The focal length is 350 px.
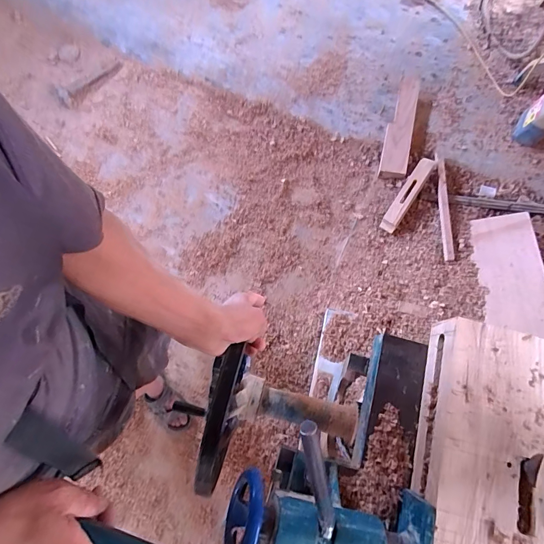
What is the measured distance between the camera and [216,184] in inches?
60.92

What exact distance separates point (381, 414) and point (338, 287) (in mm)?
882

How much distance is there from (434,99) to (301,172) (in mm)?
721

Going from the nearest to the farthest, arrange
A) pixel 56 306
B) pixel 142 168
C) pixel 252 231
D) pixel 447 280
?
1. pixel 56 306
2. pixel 447 280
3. pixel 252 231
4. pixel 142 168

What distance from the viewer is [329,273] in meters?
1.408

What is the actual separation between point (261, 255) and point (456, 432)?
1088mm

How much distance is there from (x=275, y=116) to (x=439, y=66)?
83.7cm

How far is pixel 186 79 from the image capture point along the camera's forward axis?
68.61 inches

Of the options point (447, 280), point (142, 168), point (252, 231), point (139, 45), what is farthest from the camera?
point (139, 45)

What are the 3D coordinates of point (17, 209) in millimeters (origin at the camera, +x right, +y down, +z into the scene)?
(-188, -46, 258)

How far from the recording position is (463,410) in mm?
439

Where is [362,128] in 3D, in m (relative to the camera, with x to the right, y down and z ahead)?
(0.428, -0.676, 1.640)

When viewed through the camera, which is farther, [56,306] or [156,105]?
[156,105]

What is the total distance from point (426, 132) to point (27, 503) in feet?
5.764

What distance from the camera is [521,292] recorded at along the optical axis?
123.0cm

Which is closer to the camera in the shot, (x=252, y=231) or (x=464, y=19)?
(x=252, y=231)

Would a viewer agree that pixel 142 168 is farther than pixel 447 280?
Yes

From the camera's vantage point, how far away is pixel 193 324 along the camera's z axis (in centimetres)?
44.2

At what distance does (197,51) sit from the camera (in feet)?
5.861

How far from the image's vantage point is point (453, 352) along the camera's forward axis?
0.467 metres

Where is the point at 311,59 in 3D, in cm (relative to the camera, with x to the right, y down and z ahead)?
(19.5, -104.6, 171.5)

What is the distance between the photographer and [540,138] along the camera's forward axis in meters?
1.467

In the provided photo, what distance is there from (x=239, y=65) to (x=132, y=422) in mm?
1673
